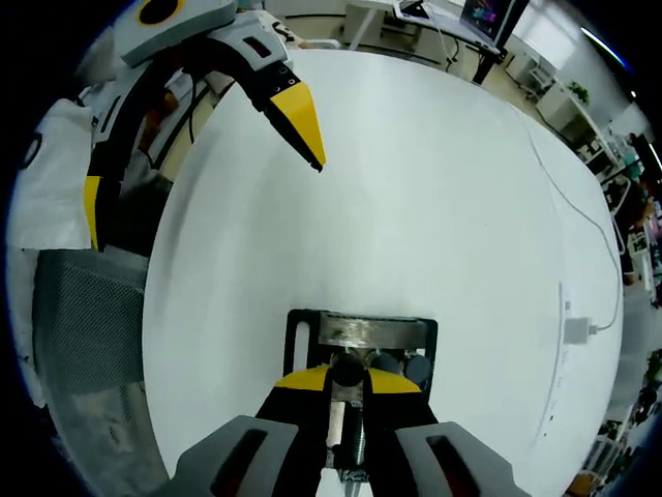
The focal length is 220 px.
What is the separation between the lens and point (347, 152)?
0.735 feet

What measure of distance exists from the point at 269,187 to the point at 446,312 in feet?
0.715

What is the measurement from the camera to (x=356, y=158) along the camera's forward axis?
0.223m

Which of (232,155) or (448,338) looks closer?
(448,338)

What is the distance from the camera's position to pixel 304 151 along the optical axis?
99mm

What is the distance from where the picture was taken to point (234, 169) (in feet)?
0.693

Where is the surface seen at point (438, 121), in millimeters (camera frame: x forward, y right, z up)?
(251, 141, 210)

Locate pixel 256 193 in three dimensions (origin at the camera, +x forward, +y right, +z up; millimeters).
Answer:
(206, -89, 74)

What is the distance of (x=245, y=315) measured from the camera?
7.15 inches

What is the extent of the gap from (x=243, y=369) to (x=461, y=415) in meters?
0.233

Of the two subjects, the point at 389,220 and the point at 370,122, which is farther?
the point at 370,122

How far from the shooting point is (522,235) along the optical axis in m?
0.224

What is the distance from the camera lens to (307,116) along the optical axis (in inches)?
3.46

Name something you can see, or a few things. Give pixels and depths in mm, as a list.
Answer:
- vise (372, 331): 145 mm
- dark stopper (347, 367): 116 mm

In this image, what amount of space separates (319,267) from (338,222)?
4.7cm

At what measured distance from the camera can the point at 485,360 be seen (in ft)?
0.616

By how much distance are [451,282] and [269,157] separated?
23.6 centimetres

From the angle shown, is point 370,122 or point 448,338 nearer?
point 448,338
